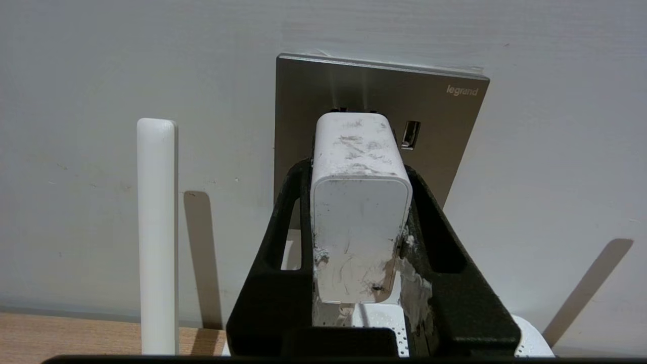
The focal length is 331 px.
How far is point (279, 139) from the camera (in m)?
0.149
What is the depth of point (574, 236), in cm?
18.4
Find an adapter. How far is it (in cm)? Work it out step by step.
Location: (360, 213)
Edges: (310, 208), (410, 208)
Size in pixels = 410 - 310 = 100 px
True size ≈ 3.0 cm
Distance from the camera = focal length * true size / size in pixels = 331 * 3.0 / 100 = 9.9 cm
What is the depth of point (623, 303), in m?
0.211
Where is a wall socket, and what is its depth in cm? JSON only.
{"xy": [445, 131], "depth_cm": 14.7}
